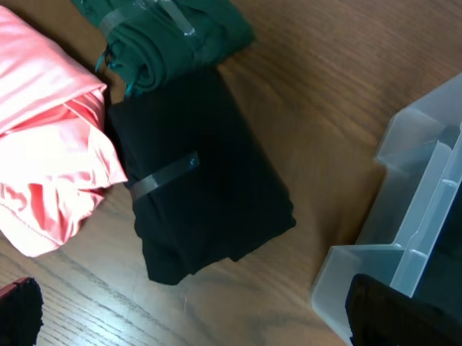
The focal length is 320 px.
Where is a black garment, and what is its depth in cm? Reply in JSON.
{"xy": [210, 216], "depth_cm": 27.5}
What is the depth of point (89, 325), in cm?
30.5
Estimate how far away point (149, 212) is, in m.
0.279
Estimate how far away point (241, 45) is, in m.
0.328
